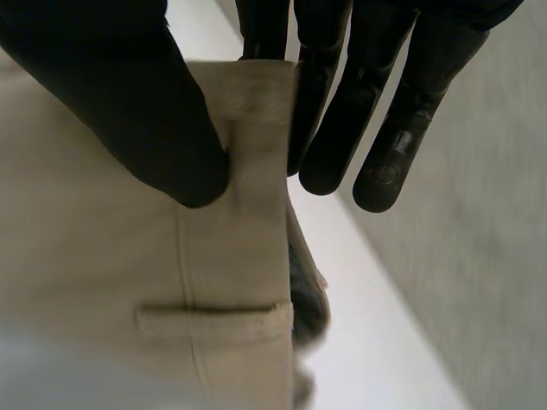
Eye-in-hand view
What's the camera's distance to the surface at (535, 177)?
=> Roughly 486 mm.
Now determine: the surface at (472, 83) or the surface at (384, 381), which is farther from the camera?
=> The more distant is the surface at (472, 83).
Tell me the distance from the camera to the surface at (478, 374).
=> 519 mm.
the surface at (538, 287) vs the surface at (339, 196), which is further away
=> It's the surface at (339, 196).
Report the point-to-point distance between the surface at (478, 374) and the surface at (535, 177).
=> The distance is about 307 mm.
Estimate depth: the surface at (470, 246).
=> It's 528 mm away.
